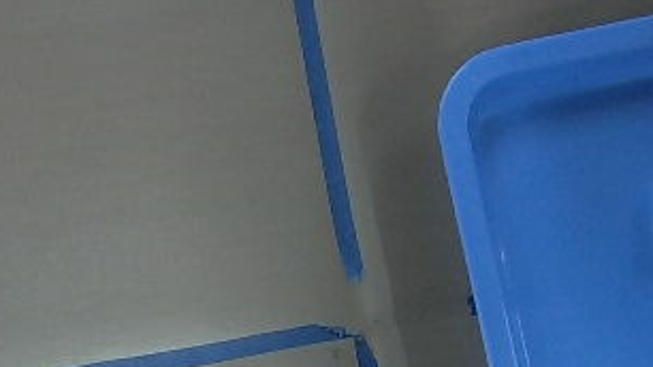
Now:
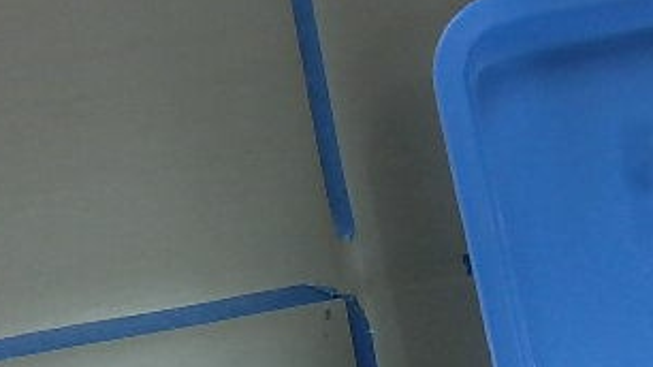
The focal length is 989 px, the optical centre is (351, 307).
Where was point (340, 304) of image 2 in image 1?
[349, 343]
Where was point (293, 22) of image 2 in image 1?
[304, 73]
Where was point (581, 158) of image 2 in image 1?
[582, 203]
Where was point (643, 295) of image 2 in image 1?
[643, 335]
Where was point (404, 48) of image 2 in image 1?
[411, 98]
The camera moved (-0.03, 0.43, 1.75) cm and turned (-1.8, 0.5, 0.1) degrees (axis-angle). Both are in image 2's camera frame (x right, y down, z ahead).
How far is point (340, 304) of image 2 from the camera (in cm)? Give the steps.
Same point in image 1: (349, 343)
Lens distortion: small
Corrected for the turn = (349, 343) rotated by (1.8, -0.5, -0.1) degrees = (340, 312)
Shift in y = 312 − 304 = 8 px, too small to triangulate
Estimated depth ≈ 48.5 cm
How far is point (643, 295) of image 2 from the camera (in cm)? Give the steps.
Same point in image 1: (643, 335)
Lens distortion: small
Corrected for the turn = (643, 335) rotated by (1.8, -0.5, -0.1) degrees = (634, 303)
Shift in x = 634 − 643 = -9 px, too small to triangulate
Estimated depth ≈ 49.3 cm
